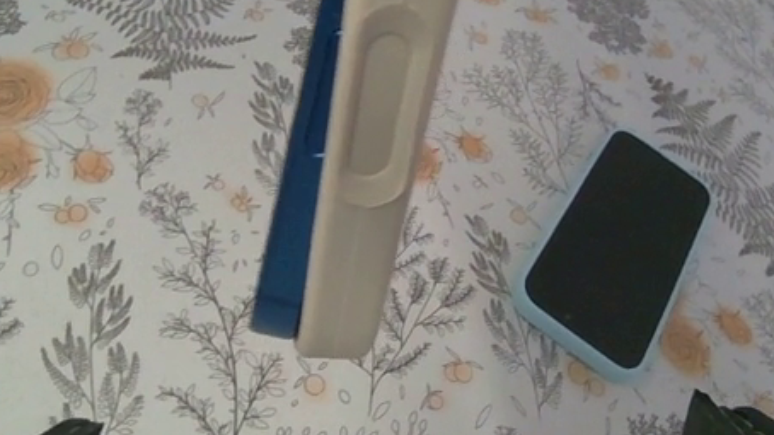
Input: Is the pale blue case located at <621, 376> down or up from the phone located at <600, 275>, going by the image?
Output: Down.
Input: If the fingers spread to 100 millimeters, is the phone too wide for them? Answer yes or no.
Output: No.
